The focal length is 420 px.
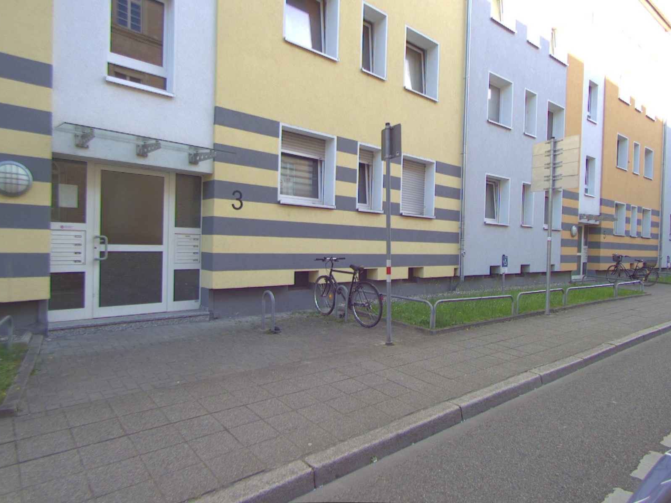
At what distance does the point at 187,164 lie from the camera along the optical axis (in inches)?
249

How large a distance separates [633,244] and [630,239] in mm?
351

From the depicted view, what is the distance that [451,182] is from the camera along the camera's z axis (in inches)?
417

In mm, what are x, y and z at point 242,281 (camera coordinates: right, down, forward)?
(-1536, 467, 6899)

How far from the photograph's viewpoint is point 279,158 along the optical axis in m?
7.76

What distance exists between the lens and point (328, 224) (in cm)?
801

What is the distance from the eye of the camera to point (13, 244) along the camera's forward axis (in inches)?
196

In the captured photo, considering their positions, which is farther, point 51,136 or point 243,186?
point 243,186

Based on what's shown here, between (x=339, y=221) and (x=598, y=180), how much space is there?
13.0 m

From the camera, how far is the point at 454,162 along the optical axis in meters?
10.6

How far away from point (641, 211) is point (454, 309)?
16612 mm

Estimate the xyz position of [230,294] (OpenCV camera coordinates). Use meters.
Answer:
(-1.74, 0.69, 6.93)

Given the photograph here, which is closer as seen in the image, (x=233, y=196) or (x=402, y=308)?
(x=233, y=196)

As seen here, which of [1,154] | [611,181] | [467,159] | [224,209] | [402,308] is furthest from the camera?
[611,181]

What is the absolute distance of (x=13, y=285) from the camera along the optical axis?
16.3 ft

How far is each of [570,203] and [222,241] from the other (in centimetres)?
1294

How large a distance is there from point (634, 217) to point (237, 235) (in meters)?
19.3

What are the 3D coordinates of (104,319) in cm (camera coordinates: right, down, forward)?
(-321, 91, 585)

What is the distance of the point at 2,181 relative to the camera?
483cm

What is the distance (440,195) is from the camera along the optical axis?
405 inches

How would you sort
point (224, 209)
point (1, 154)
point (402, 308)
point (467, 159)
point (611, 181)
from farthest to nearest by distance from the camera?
point (611, 181) > point (467, 159) > point (402, 308) > point (224, 209) > point (1, 154)

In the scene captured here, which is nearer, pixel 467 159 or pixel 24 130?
pixel 24 130

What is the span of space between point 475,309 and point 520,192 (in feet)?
20.3
